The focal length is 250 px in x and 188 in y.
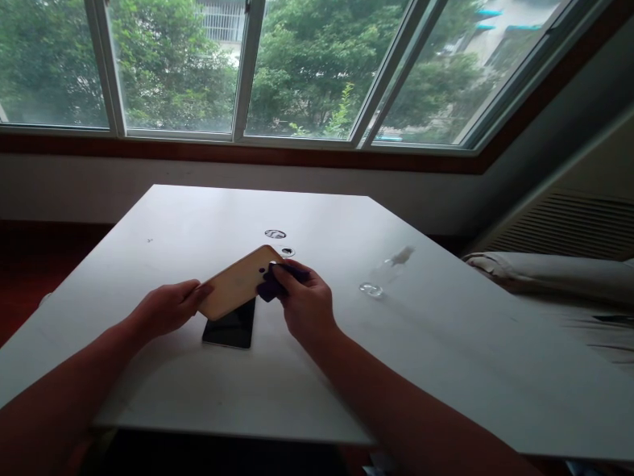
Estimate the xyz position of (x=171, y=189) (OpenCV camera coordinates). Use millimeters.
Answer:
(-557, -271, 906)

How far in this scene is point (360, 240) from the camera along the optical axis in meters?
0.826

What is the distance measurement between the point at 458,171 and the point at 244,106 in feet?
5.633

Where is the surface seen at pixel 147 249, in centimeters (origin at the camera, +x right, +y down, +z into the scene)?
(-38.3, 3.2, 50.6)

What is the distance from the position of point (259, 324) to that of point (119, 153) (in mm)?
1656

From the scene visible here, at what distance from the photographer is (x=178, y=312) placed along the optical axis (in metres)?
0.291

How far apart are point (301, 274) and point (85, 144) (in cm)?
172.9

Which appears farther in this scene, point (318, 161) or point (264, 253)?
point (318, 161)

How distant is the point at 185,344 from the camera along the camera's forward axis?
316mm

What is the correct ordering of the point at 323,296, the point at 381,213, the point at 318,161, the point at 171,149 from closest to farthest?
the point at 323,296
the point at 381,213
the point at 171,149
the point at 318,161

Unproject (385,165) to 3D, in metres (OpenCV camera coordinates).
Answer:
(0.433, -0.670, 2.179)

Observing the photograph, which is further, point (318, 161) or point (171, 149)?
point (318, 161)

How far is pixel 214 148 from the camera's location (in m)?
1.510

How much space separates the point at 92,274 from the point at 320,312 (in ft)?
1.415

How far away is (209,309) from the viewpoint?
0.349 m

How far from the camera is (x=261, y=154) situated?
1.681 meters

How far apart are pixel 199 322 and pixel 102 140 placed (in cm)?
166.0

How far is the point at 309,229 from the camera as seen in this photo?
817 mm

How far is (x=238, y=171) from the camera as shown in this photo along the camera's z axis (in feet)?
5.514

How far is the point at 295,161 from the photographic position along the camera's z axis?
1.853m

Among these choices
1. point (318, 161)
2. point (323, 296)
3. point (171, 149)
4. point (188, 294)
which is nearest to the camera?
point (188, 294)

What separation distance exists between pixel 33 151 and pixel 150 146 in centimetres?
72.8
